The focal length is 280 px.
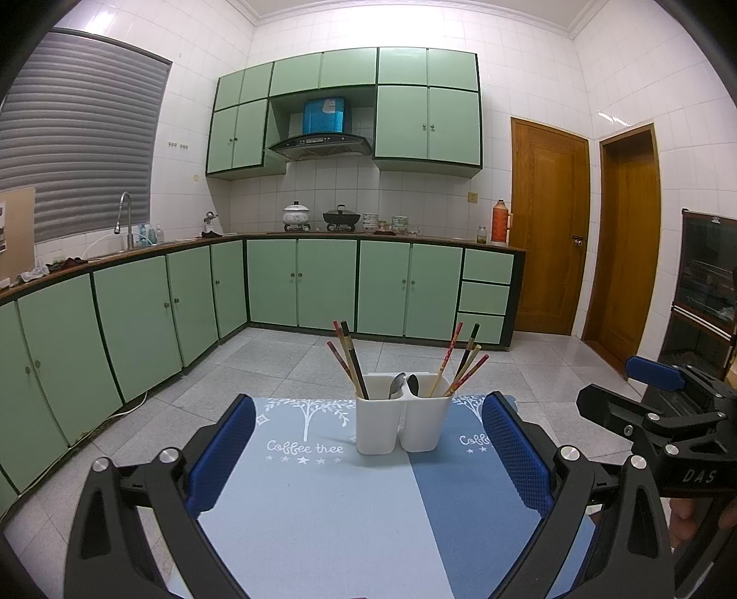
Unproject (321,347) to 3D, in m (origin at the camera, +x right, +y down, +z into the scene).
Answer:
(-0.338, 0.242, 2.022)

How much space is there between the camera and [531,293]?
2366mm

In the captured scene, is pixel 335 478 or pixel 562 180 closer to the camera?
pixel 335 478

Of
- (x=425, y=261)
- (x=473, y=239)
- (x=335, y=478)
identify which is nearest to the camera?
(x=335, y=478)

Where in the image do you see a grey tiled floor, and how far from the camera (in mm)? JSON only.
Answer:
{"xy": [258, 364], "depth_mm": 1704}

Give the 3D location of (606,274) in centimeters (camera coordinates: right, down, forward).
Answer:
(232.1, -38.3, 200.4)

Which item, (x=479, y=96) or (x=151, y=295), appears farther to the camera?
(x=479, y=96)

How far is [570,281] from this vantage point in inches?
88.61

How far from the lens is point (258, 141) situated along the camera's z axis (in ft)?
6.240

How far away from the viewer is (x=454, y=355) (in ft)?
6.425

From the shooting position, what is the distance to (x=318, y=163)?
2.320 m

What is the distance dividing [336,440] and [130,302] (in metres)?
1.304

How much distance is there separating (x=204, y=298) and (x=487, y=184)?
242.2cm

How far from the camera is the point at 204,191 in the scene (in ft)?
6.921

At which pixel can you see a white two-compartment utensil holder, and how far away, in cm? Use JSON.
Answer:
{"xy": [402, 417], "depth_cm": 41.6}

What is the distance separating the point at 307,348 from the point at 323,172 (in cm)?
157.7

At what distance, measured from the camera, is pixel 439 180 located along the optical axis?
7.242 feet

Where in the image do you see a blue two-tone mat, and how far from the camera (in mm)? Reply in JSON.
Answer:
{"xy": [332, 507], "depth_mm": 327}

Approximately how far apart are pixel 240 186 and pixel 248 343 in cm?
166.1

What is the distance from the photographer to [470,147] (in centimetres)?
168.4
